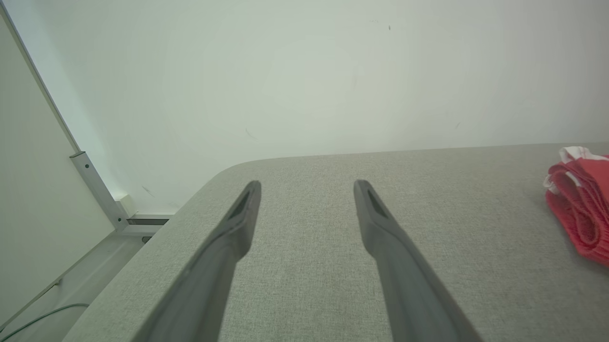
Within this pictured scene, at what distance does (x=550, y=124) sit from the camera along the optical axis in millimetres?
565

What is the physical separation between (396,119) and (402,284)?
2.064 ft

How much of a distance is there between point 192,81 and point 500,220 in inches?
29.87

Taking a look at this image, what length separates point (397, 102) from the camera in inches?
23.69

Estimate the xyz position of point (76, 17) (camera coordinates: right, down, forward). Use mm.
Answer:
(-666, -478, 627)

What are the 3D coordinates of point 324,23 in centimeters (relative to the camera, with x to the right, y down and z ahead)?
(4.8, -37.8, 54.7)

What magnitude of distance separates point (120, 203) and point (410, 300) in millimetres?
1090

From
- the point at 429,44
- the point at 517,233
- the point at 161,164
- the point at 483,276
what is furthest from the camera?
the point at 161,164

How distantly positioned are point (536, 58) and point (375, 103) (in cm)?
37.8

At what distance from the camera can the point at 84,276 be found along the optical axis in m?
0.750

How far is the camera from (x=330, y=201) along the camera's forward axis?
13.44 inches

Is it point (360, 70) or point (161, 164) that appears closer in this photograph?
point (360, 70)

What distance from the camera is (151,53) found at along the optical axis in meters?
0.643

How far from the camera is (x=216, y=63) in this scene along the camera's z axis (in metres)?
0.628

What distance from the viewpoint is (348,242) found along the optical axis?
0.271m

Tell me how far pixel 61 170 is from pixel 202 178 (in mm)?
434

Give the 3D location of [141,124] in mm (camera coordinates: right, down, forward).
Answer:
(-538, -187, 751)

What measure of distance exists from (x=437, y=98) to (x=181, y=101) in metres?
0.722

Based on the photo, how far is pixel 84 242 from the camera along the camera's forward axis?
75.1 cm

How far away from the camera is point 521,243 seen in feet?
0.765

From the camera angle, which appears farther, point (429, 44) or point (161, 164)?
point (161, 164)

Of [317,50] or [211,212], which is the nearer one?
[211,212]

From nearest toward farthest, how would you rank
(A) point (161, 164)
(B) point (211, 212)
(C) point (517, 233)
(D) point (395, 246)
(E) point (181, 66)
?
(D) point (395, 246) < (C) point (517, 233) < (B) point (211, 212) < (E) point (181, 66) < (A) point (161, 164)
